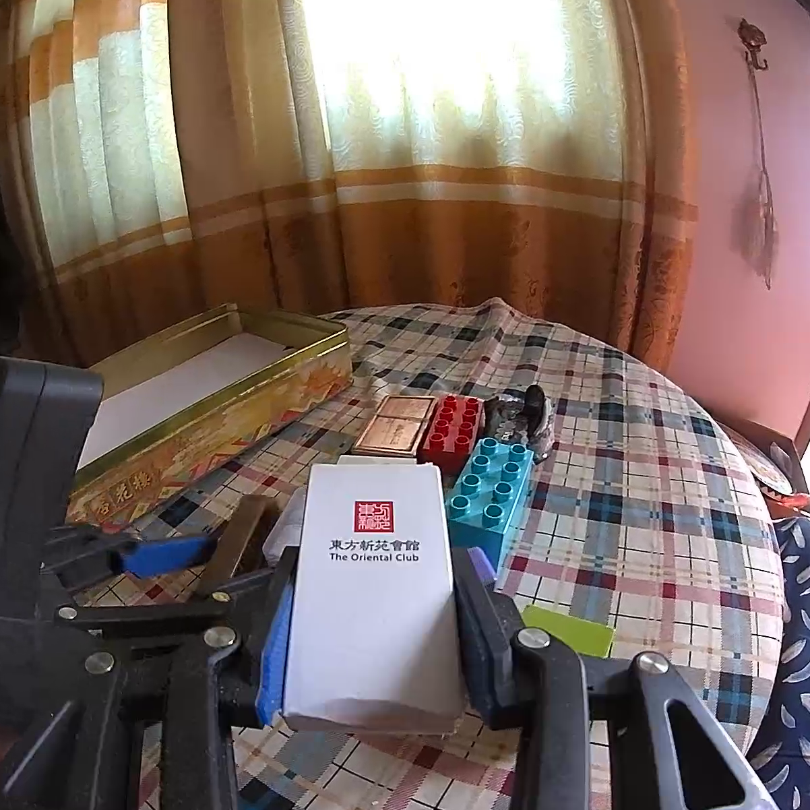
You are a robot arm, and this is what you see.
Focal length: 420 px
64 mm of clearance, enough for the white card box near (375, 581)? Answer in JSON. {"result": true}
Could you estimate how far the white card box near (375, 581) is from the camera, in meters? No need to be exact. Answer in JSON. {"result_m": 0.10}
